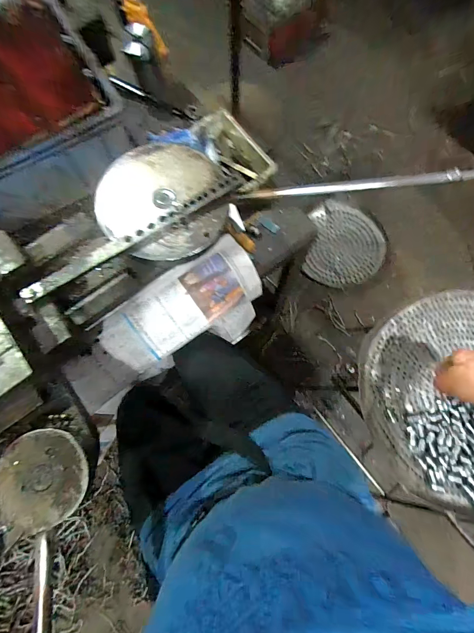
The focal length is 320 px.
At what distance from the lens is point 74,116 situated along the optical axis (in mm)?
508

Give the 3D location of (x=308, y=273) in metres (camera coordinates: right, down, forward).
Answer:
(0.290, -0.176, 1.315)

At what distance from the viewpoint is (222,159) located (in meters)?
0.614

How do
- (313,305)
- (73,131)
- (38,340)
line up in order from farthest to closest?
(313,305)
(73,131)
(38,340)

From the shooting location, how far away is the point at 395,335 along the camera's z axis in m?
0.604

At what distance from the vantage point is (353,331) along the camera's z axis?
4.312 feet

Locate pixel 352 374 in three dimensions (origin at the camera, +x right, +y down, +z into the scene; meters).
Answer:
(0.219, 0.109, 0.611)

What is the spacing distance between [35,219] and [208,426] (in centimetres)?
50.0

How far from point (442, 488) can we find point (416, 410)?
0.418ft

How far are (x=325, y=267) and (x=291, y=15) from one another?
1.236 meters

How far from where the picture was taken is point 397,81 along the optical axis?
64.19 inches

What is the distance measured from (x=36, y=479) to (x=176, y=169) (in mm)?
436

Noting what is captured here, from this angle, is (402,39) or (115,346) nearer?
(115,346)

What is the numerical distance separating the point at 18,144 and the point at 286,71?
5.363 feet

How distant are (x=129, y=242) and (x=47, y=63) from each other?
0.280 metres

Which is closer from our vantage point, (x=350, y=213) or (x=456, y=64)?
(x=350, y=213)

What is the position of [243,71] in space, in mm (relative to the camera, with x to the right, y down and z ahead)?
(34, -1223, 1610)

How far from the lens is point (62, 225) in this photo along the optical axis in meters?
0.472

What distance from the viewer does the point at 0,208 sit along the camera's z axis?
0.564 m

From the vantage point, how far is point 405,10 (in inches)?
58.67

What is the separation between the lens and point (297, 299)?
1.292 metres

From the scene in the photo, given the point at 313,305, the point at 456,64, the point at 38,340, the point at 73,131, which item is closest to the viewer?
the point at 38,340
